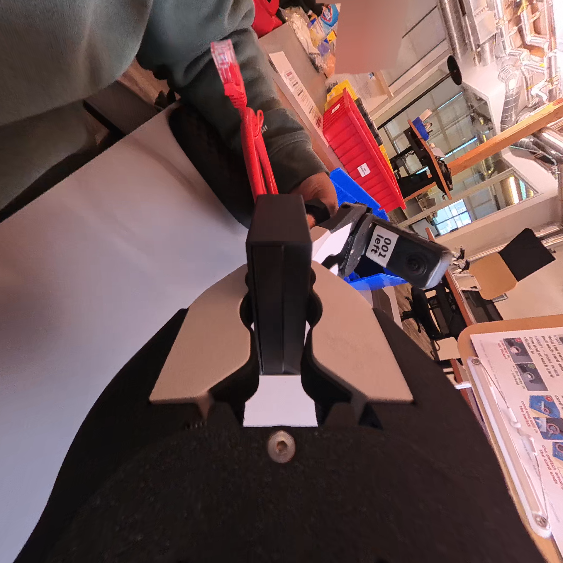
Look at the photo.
So how far away from us is the surface at (315, 535) in this picture?
3.9 cm
Pick the farther one: the surface at (442, 484) or the surface at (52, 60).
the surface at (52, 60)
Estimate how far the surface at (190, 1) lies from the surface at (52, 60) in the physical scene.
14.1 cm
Can you measure the surface at (113, 408) to the surface at (315, 535)?
5.4 cm
Please tell me the depth of the surface at (152, 84) as seen from the camera.
125.5 cm
the surface at (190, 1) vs the surface at (113, 408), which is further away
the surface at (190, 1)
